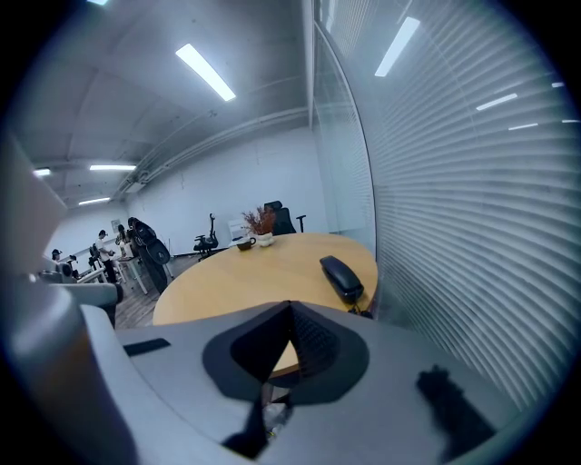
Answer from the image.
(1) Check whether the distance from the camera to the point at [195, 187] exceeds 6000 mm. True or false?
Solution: False.
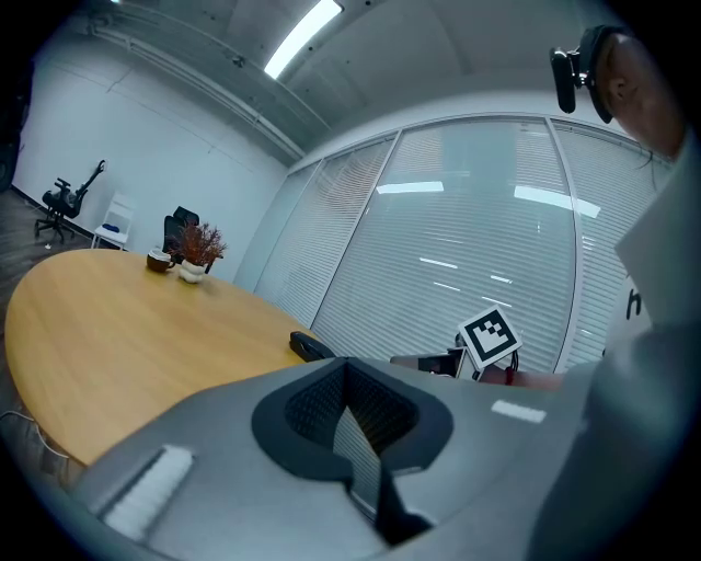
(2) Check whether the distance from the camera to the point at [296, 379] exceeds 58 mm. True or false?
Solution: True.
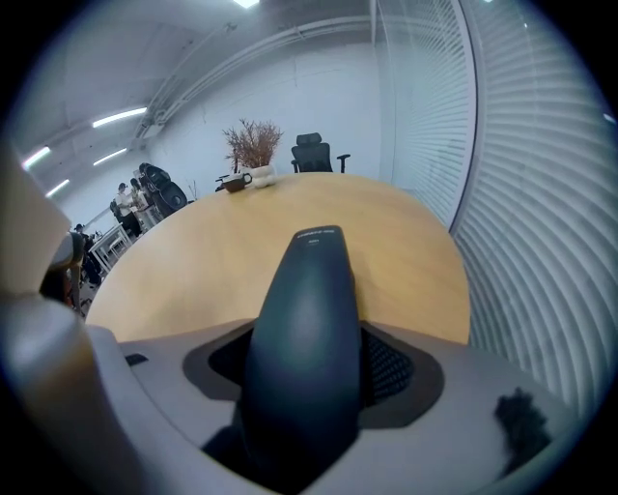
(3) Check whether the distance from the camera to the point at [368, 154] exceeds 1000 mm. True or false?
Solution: True.
